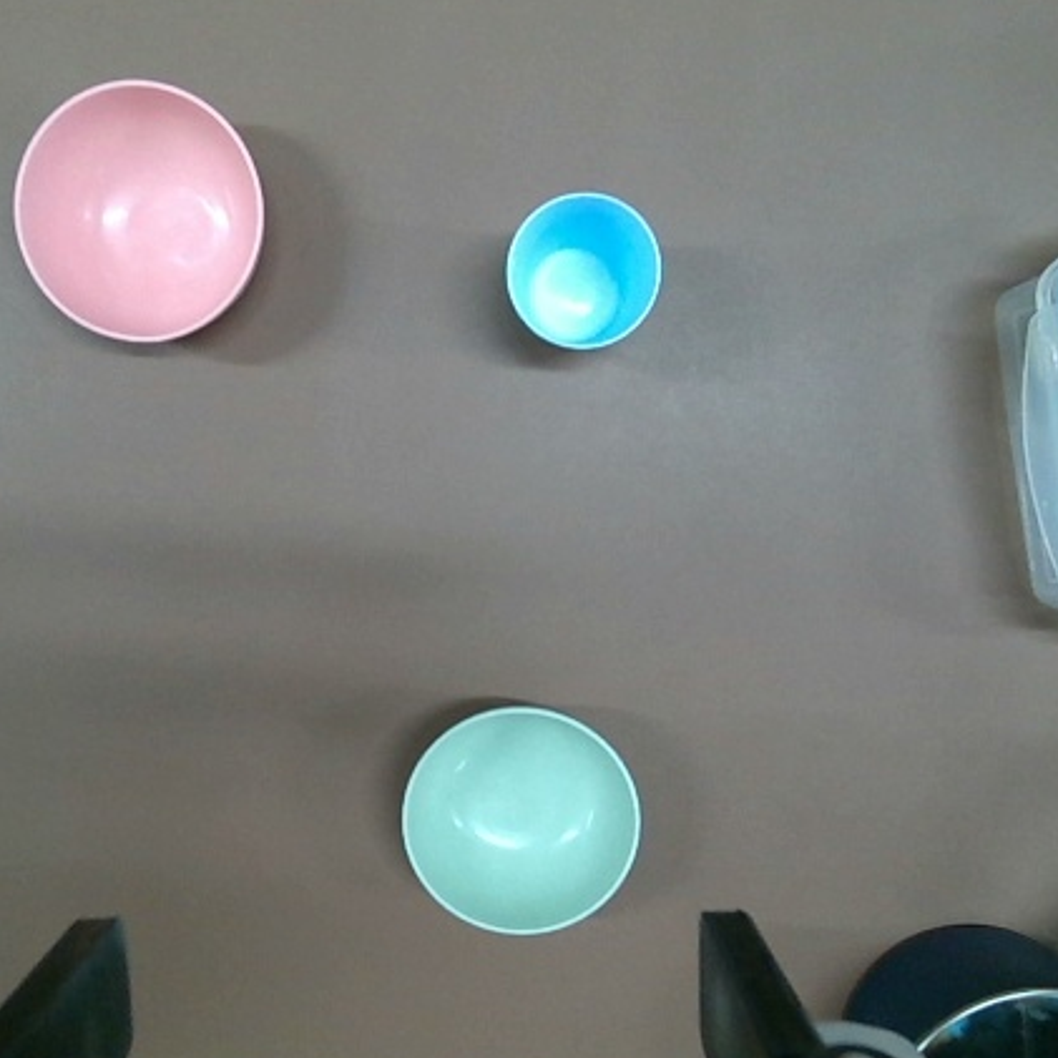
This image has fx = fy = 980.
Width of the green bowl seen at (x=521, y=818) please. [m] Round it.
Edge to edge, the green bowl seen at (x=521, y=818) spans 0.13 m.

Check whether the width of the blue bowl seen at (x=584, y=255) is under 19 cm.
Yep.

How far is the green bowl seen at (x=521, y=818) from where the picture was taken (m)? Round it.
Relative to the camera, the green bowl seen at (x=521, y=818) sits at a depth of 0.60 m.

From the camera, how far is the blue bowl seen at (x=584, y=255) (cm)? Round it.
The z-distance from the camera to the blue bowl seen at (x=584, y=255) is 55 cm.

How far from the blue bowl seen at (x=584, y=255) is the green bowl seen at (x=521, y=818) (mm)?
The distance of the green bowl seen at (x=521, y=818) from the blue bowl seen at (x=584, y=255) is about 337 mm.

